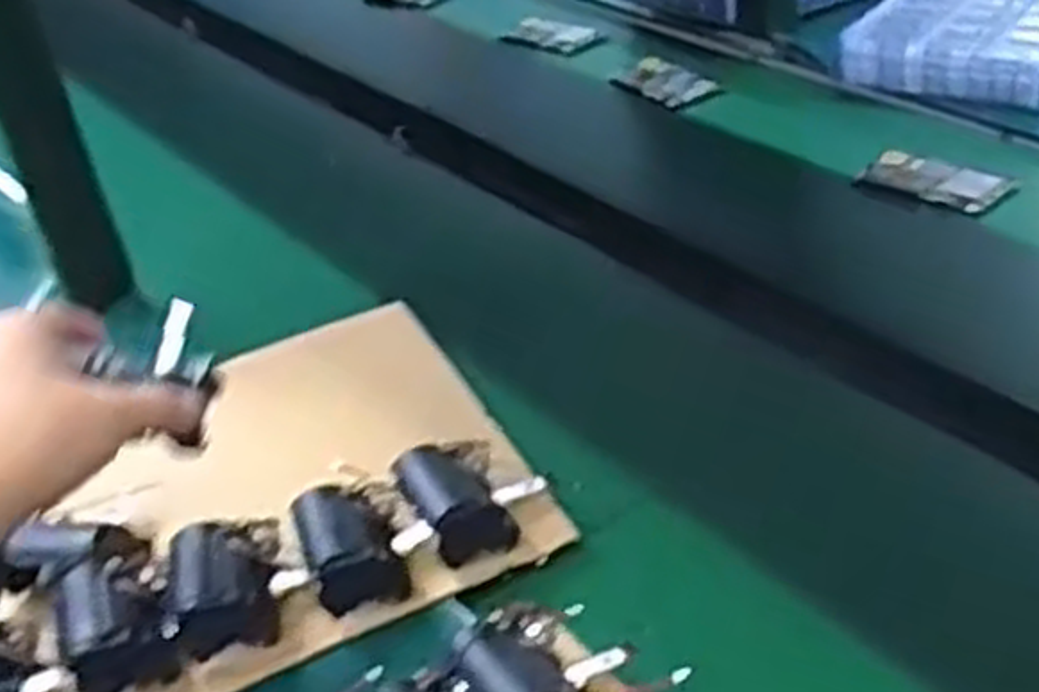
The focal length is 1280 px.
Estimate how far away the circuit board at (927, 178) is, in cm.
102.4
